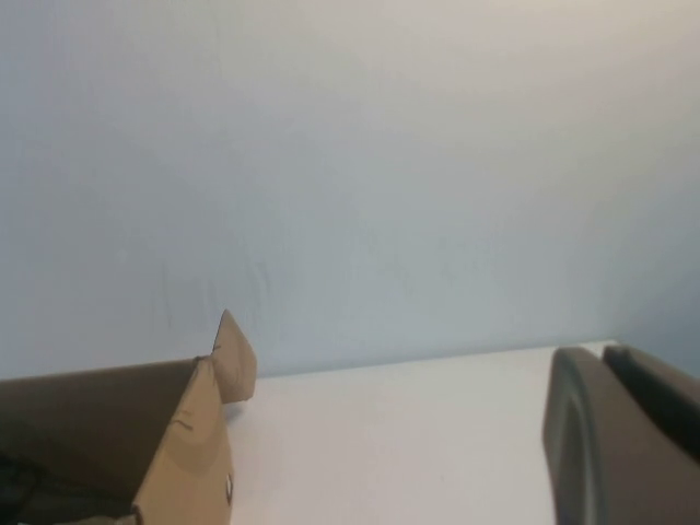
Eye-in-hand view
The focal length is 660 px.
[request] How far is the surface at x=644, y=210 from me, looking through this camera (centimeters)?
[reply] Approximately 72.5 cm.
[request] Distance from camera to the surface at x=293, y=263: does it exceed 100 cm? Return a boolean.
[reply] False
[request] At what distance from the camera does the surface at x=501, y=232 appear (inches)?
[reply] Approximately 28.7 in.
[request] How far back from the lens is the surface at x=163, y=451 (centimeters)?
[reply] Approximately 38.3 cm.
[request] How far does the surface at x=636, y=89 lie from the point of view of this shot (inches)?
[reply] Approximately 26.5 in.
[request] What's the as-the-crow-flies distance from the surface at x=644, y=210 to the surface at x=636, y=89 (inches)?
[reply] Approximately 5.3 in.
